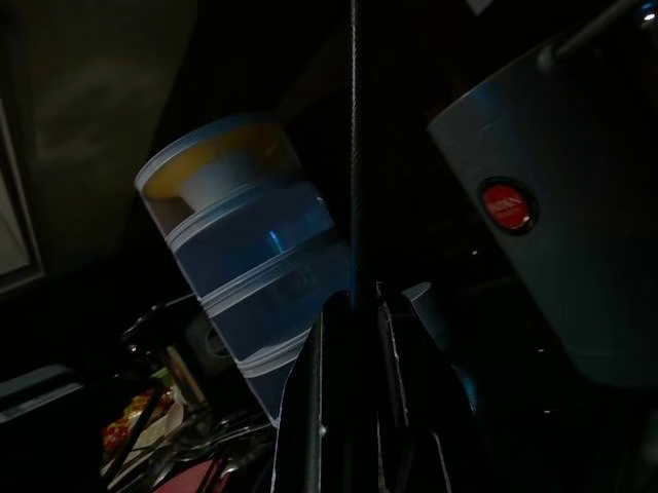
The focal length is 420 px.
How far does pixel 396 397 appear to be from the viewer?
0.07 m

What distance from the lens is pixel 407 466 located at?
0.06 m

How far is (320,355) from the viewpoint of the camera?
0.08 metres

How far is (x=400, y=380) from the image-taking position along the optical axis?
7.1 centimetres

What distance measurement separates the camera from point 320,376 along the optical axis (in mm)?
75

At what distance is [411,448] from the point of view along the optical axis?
0.216ft

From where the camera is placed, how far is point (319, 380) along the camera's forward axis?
0.07 metres

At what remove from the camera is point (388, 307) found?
0.293 ft
